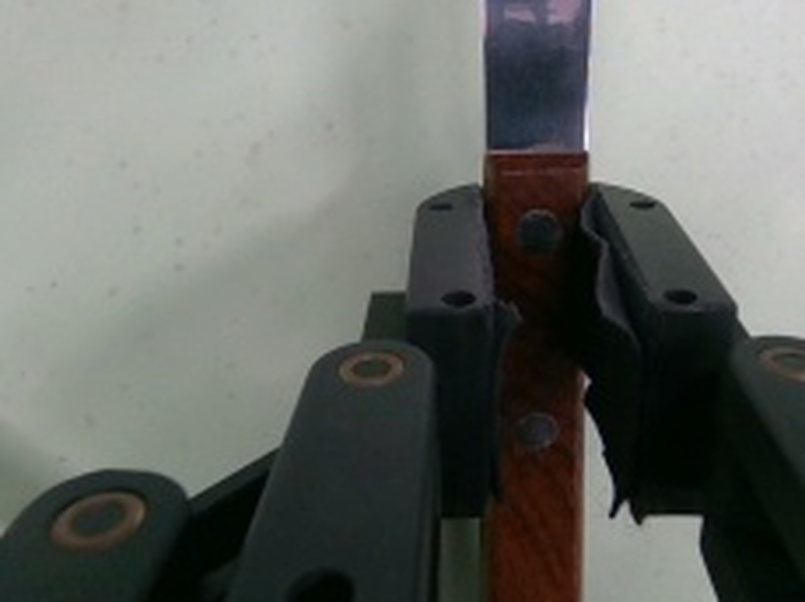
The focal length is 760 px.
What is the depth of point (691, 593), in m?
0.146
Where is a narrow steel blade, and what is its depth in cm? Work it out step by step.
Location: (526, 117)
Endpoints: (484, 8), (589, 8)
Apparent span = 589 − 484 = 105 px
Real span ≈ 1.3 cm
Distance = focal length × real span ÷ apparent span = 760 × 1.3 ÷ 105 = 9.4 cm
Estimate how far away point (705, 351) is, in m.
0.078
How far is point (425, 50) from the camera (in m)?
0.116
